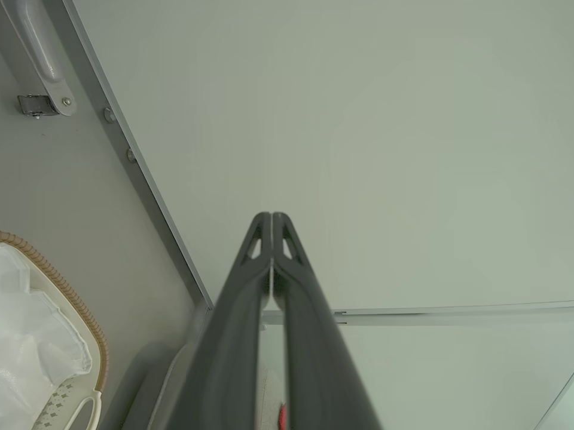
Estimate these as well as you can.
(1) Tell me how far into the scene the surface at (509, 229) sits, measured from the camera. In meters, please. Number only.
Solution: 0.650
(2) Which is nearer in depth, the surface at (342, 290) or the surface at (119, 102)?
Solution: surface at (119, 102)
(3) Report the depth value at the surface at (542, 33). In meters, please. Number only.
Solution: 0.443
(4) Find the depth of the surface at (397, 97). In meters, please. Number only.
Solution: 0.523
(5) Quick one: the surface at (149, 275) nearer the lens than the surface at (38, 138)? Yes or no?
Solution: No.
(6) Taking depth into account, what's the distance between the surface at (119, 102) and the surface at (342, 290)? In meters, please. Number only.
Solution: 0.713
